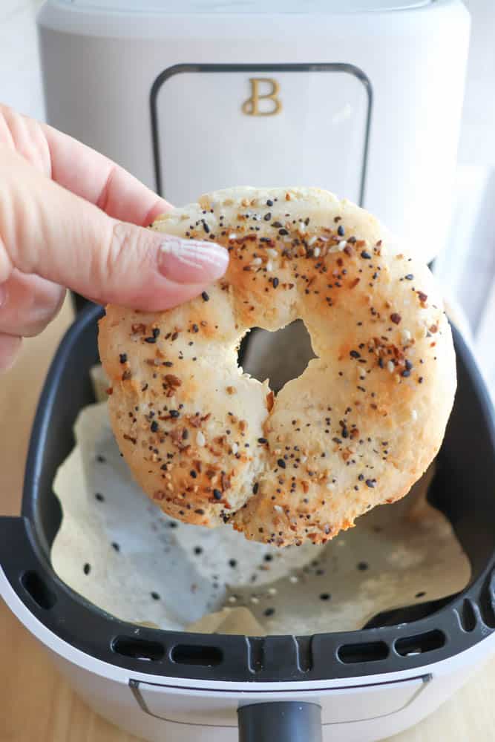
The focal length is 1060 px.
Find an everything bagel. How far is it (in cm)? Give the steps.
Position in the image: (318, 410)
Edge pixels: (179, 517), (384, 229)
Apparent span = sqrt((384 - 179)^2 + (517 - 229)^2) = 354 px
Physical span ≈ 10.9 cm
Distance = focal length * physical span / apparent span = 1060 * 10.9 / 354 = 32.6 cm
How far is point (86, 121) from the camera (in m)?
0.45
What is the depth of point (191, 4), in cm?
44.6
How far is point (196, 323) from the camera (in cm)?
32.4
